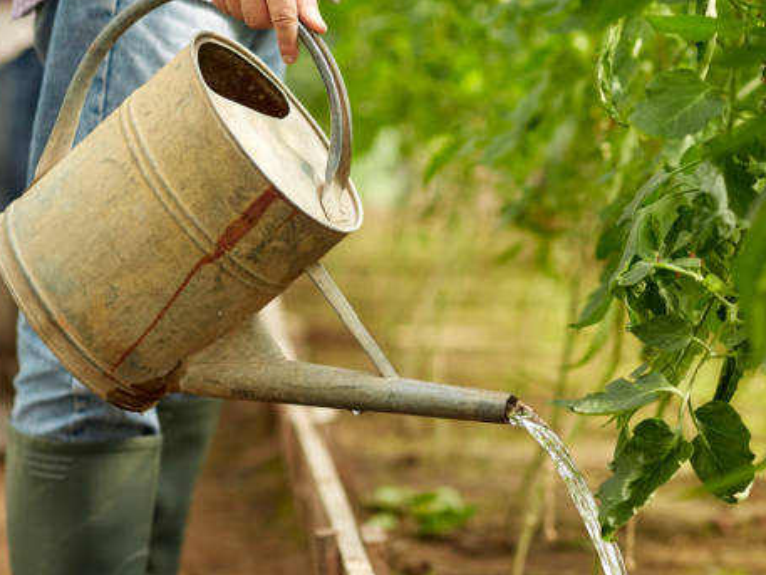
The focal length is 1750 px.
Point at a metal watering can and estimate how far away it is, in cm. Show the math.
Position in the image: (196, 238)
Opposite edges: (61, 113), (503, 419)
Span in pixels = sqrt((503 - 61)**2 + (419 - 113)**2) = 538 px
True span ~ 43.8 cm
Depth = focal length * true span / span in pixels = 1750 * 43.8 / 538 = 142.5 cm
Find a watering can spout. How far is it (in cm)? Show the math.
Position in the image: (322, 383)
Opposite edges: (185, 362), (513, 409)
Span in pixels = sqrt((513 - 185)**2 + (409 - 362)**2) = 331 px
True span ~ 27.1 cm
Depth = focal length * true span / span in pixels = 1750 * 27.1 / 331 = 143.3 cm
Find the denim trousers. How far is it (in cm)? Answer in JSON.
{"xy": [108, 91], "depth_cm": 161.3}
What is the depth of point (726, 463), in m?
1.279
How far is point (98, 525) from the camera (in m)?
1.644
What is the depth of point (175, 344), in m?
1.442
